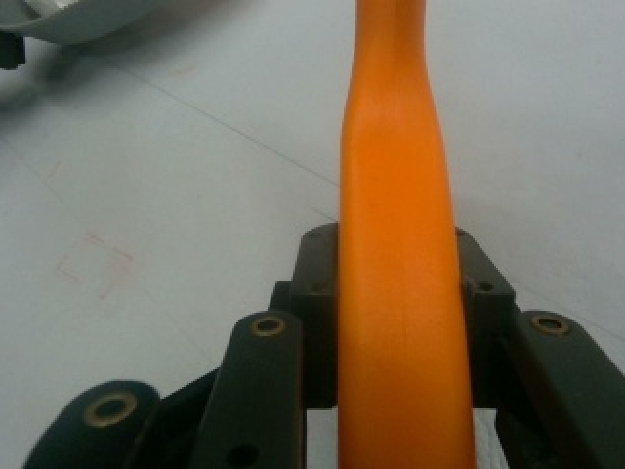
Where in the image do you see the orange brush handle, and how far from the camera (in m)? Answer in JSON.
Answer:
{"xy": [401, 294], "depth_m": 0.077}

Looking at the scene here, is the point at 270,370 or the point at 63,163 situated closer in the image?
the point at 270,370

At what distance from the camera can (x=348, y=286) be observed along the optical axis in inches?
3.17

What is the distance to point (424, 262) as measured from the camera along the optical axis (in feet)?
0.261

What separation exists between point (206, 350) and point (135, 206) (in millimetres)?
100

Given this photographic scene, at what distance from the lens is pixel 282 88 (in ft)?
0.796

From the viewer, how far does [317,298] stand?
79 millimetres

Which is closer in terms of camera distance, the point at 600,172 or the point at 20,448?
the point at 600,172

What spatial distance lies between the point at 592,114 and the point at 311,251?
0.146 m

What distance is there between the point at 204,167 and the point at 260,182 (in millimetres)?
40

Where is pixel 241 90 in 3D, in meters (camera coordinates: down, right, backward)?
(-0.085, -0.042, -0.255)

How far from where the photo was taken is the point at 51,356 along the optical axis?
0.201m

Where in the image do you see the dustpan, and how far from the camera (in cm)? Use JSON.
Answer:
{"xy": [69, 20], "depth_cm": 27.8}

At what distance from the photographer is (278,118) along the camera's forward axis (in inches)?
9.10

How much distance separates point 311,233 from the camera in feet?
0.360

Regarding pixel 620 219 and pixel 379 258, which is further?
pixel 620 219

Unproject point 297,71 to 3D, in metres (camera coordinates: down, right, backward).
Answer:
(-0.094, -0.008, -0.246)

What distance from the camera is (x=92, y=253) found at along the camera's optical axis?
22.7cm

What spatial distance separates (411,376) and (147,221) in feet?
0.613
